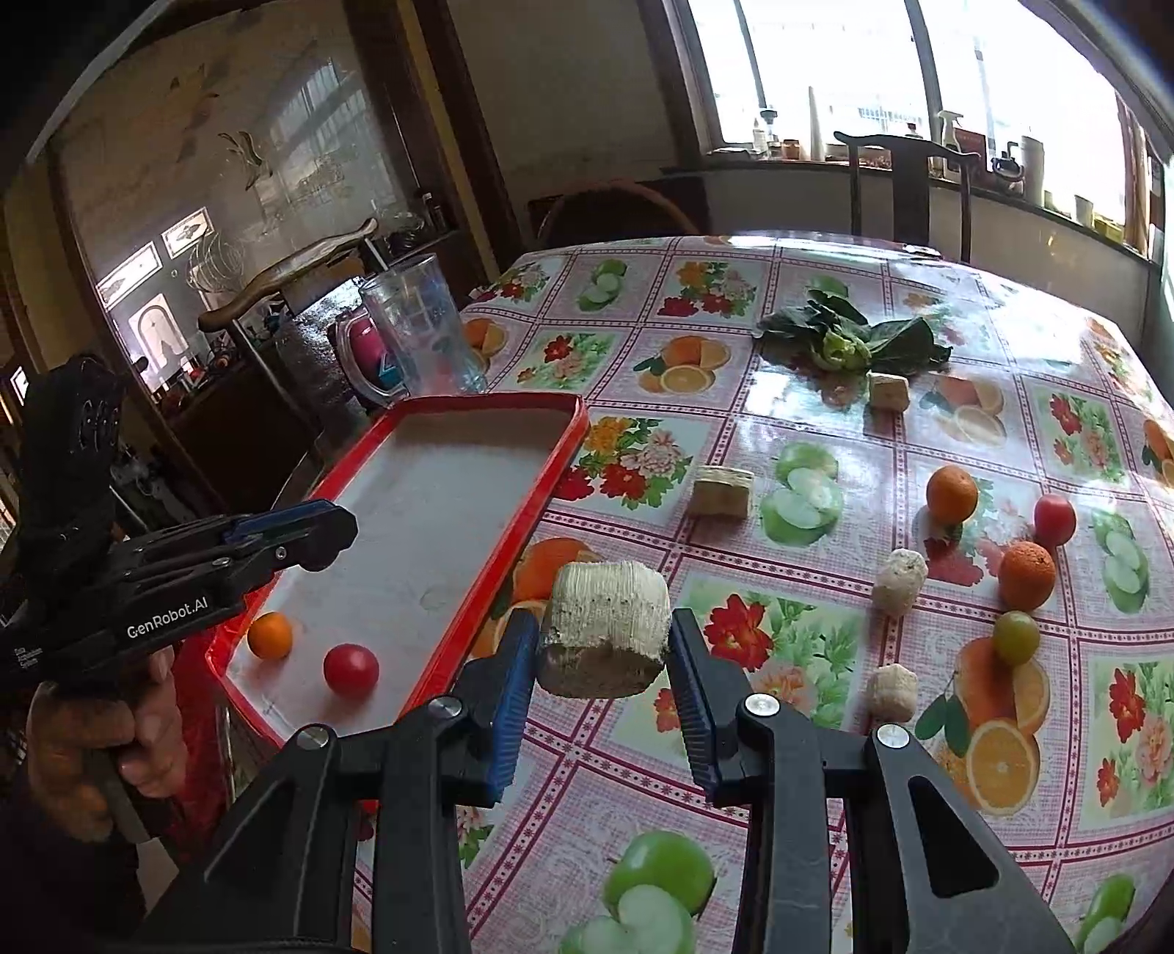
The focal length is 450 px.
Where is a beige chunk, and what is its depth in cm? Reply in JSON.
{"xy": [605, 627], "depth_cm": 10.4}
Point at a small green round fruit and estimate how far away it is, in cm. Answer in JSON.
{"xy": [666, 859], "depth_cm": 13.7}
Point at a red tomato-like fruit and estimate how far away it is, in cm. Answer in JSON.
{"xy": [348, 667], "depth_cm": 20.4}
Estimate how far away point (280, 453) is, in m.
1.07
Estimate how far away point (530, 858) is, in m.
0.15
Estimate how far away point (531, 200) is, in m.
1.64
